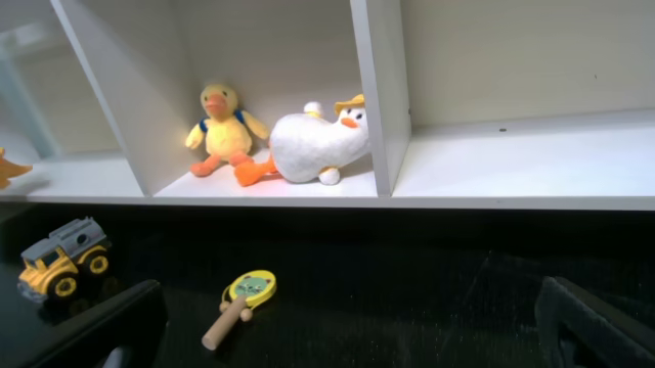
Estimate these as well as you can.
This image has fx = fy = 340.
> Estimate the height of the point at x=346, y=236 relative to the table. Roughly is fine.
0 cm
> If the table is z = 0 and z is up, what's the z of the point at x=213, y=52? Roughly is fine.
23 cm
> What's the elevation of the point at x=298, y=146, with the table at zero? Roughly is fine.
13 cm
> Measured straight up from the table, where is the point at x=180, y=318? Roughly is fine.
0 cm
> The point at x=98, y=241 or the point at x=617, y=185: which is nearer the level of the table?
the point at x=98, y=241
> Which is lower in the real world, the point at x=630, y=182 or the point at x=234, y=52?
the point at x=630, y=182
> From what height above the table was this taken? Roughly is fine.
25 cm
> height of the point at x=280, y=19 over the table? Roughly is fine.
26 cm
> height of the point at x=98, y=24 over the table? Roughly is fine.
29 cm
